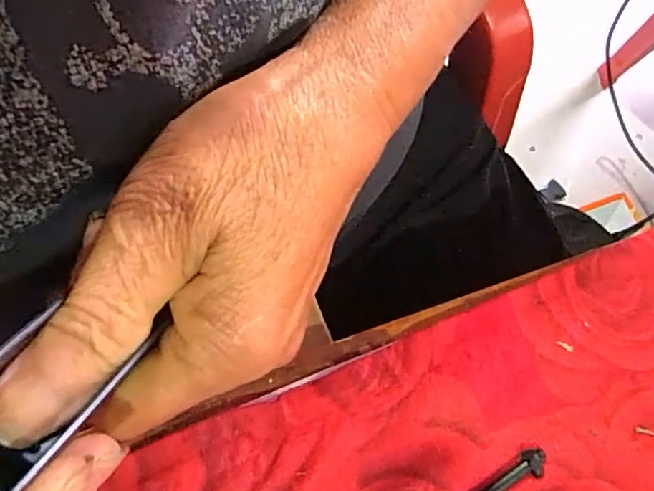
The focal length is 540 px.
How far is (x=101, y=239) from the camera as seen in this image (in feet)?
0.469

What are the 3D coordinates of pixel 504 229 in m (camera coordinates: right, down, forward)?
(0.115, -0.010, 0.335)

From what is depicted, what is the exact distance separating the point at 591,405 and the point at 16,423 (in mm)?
201

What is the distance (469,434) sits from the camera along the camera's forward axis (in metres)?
0.216

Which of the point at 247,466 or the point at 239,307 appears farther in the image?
the point at 247,466

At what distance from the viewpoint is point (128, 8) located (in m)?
0.130

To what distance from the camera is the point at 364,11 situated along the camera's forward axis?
162 millimetres

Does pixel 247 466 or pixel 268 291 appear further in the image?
pixel 247 466

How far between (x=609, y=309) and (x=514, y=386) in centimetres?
5.7

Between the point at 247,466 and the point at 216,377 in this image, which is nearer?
the point at 216,377

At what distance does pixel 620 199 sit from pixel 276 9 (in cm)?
59.7

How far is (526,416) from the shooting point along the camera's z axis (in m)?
0.214

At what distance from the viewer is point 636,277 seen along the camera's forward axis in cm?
22.9

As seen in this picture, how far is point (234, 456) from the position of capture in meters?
0.221

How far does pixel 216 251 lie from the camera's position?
0.144 meters

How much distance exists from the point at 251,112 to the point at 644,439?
201 millimetres

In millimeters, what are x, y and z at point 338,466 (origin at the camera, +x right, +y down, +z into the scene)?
(6, 90, 219)

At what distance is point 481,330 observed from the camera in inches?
9.10

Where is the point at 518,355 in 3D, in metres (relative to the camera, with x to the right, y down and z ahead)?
(0.083, 0.048, 0.224)

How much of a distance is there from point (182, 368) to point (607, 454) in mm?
174

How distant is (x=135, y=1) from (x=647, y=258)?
0.742ft
